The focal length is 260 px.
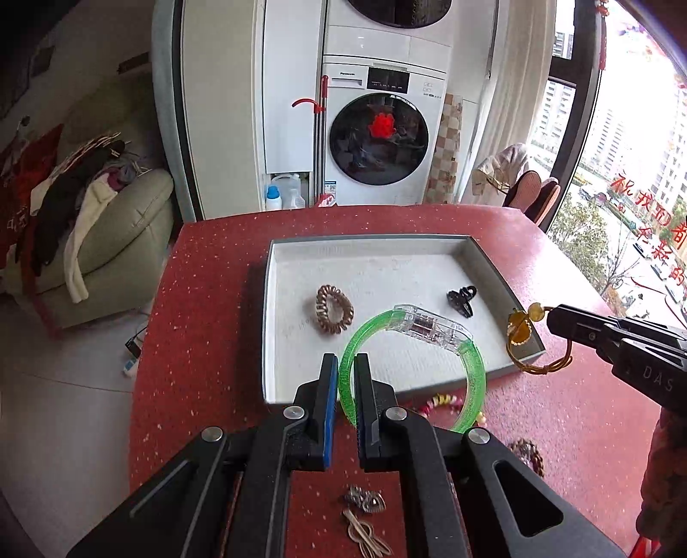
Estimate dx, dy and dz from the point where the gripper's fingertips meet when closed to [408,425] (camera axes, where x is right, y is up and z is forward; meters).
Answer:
(0.019, -0.005, -0.060)

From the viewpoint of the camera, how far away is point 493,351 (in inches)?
10.51

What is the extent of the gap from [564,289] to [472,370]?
404 mm

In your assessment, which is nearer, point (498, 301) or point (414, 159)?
point (498, 301)

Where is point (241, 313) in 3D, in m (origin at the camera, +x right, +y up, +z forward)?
(-0.120, -0.022, 0.288)

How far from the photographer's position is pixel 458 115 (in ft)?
3.59

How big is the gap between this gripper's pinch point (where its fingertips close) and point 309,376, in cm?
12.0

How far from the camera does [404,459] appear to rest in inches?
2.38

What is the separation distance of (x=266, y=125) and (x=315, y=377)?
3.970 ft

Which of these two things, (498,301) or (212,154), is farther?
(212,154)

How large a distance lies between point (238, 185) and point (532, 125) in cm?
133.7

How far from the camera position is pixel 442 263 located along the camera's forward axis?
0.36 metres

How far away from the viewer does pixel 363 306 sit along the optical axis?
29.9 cm

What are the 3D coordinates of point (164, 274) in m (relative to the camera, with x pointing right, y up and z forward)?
(-0.265, 0.028, 0.320)

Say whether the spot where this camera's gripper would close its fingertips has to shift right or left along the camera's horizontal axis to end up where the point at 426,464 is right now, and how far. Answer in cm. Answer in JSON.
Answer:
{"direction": "right", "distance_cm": 2.0}

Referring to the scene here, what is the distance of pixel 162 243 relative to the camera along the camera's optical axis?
30.58 inches

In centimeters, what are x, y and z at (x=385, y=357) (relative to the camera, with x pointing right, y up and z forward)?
(3.9, -6.3, 25.7)

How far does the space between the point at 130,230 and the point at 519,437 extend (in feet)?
3.18

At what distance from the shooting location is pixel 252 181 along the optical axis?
2.997 feet

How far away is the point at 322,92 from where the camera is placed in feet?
2.58

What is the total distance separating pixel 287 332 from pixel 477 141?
65.20 inches

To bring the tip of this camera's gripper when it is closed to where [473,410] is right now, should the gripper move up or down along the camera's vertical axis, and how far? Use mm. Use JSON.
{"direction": "down", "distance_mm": 26}

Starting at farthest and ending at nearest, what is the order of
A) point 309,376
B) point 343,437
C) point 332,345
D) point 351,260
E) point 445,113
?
1. point 445,113
2. point 351,260
3. point 332,345
4. point 309,376
5. point 343,437

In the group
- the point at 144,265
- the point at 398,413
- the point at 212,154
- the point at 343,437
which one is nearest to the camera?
the point at 398,413

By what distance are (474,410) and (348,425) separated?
0.415ft

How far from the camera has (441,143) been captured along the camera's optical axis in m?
1.21

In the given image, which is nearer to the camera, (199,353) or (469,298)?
(199,353)
